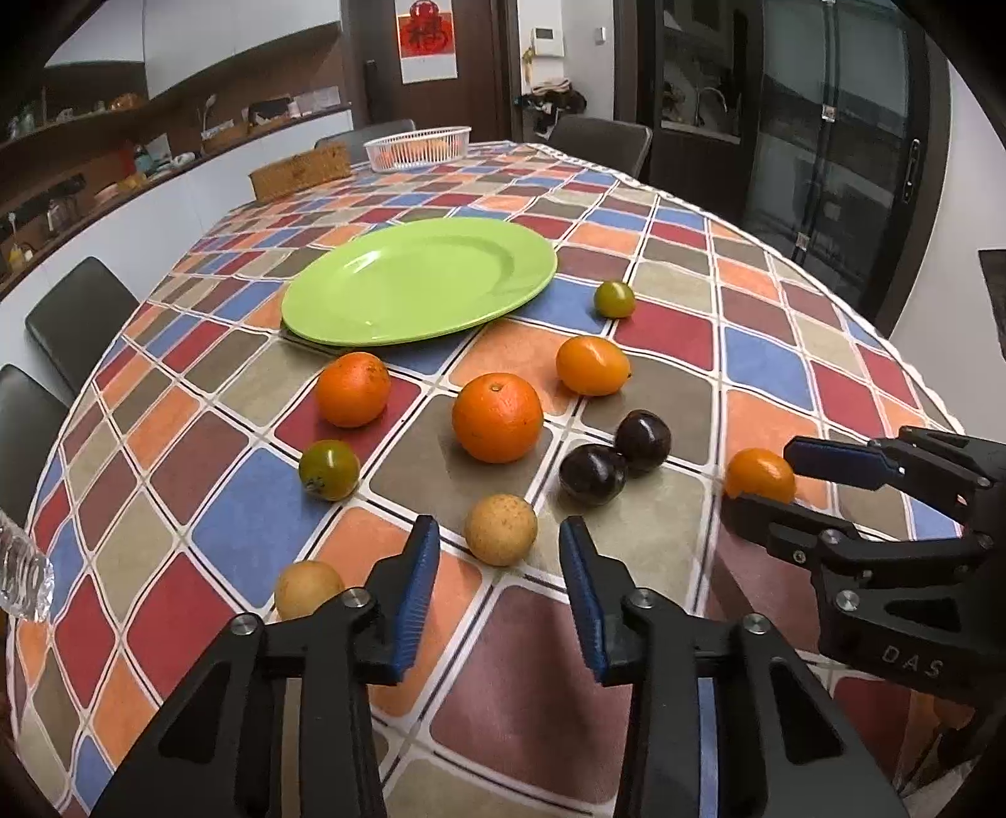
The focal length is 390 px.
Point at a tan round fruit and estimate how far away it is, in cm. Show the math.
Location: (501, 526)
Endpoints: (487, 563), (514, 495)
Span in pixels = √((514 - 487)² + (563 - 495)²) = 73 px
Physical span ≈ 2.6 cm
Distance from the camera = focal length · physical span / span in pixels = 390 · 2.6 / 73 = 13.9 cm
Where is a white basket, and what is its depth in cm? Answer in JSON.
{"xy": [417, 148], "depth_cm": 68.2}
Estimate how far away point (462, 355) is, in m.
0.226
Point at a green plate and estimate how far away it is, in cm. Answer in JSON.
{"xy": [431, 277], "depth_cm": 29.1}
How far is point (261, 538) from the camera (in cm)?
15.0
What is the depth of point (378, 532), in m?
0.152
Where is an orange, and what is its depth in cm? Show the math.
Location: (497, 416)
Endpoints: (452, 417), (543, 417)
Span in pixels = 543 - 452 = 91 px
Physical span ≈ 3.8 cm
Distance from the camera = focal length · physical span / span in pixels = 390 · 3.8 / 91 = 16.3 cm
